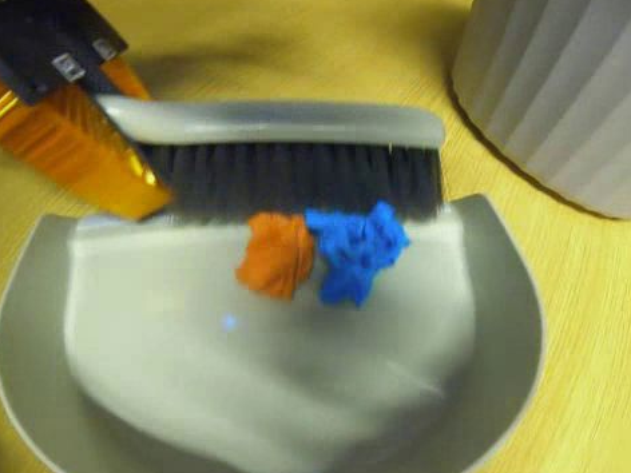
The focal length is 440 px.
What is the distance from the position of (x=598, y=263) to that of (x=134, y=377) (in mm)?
263

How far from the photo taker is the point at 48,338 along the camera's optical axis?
15.2 cm

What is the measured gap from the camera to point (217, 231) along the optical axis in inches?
7.82

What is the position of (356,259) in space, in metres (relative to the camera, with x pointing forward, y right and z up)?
(0.186, 0.018, -0.011)

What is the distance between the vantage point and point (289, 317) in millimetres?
180

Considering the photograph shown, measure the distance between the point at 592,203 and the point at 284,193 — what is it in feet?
0.63

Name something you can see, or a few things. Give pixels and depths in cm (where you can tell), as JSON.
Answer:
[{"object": "white ribbed garbage bin", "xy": [618, 95]}, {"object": "grey dustpan", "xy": [270, 376], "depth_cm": 16.4}, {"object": "blue paper wad", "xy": [357, 249], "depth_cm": 18.7}, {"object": "broom", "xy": [284, 142], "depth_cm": 18.5}, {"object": "orange paper wad", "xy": [277, 255], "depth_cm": 18.4}]

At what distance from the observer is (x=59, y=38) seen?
0.409 ft

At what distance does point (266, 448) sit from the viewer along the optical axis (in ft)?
0.47

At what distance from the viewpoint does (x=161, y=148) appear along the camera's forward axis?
178 millimetres

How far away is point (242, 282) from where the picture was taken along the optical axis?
0.605 ft

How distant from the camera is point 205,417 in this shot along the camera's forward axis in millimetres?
150

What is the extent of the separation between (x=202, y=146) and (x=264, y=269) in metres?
0.07

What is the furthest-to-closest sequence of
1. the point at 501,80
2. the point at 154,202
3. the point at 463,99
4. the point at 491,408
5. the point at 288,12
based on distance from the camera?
the point at 288,12 > the point at 463,99 > the point at 501,80 > the point at 154,202 > the point at 491,408

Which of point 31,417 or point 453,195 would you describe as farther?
point 453,195

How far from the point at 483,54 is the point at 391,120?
10.6 centimetres

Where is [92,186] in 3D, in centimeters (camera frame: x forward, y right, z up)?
(16.0, -9.0, 2.8)

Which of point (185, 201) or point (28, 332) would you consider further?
point (185, 201)
